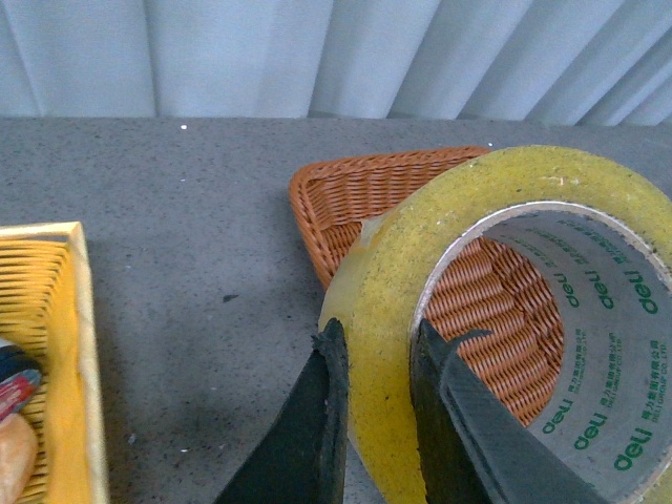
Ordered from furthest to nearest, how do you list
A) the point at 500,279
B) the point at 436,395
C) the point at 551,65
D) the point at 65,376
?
the point at 551,65 → the point at 500,279 → the point at 65,376 → the point at 436,395

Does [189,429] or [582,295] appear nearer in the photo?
[582,295]

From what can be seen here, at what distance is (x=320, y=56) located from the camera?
43.8 cm

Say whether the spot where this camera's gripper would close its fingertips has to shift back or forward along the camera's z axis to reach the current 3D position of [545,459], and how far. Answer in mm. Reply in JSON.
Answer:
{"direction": "back", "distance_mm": 41}

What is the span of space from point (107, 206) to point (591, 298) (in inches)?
14.24

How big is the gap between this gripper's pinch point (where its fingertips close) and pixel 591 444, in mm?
77

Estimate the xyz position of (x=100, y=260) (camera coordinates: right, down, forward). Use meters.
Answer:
(-0.186, 0.002, 0.329)

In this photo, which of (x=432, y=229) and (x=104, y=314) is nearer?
(x=432, y=229)

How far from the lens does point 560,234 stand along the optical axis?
12.2 centimetres

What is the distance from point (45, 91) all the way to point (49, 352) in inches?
9.40

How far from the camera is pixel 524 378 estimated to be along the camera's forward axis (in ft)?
1.181

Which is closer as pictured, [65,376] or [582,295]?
[582,295]

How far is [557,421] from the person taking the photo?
0.438 ft

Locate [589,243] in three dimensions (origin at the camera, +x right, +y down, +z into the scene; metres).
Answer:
(0.072, -0.004, 0.118)

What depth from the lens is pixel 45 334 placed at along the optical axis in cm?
27.7

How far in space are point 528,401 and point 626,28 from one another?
0.499m

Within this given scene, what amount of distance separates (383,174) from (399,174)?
0.76 inches

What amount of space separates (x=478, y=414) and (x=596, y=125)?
801 mm

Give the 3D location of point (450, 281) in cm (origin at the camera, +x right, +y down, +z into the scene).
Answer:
(10.8, 2.2, 39.2)

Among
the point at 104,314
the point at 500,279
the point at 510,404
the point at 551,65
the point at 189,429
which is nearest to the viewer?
the point at 189,429

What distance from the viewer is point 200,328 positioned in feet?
1.066

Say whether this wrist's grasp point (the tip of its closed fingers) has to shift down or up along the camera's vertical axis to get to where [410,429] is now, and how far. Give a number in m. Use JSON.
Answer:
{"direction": "down", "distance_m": 0.020}

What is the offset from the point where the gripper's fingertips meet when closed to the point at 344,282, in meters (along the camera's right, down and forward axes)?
(-0.008, -0.012, 0.004)

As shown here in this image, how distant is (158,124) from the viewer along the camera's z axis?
42.5cm

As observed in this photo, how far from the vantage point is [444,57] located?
49.9 cm

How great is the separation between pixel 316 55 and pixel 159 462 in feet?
1.283

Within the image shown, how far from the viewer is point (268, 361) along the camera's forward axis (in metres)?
0.326
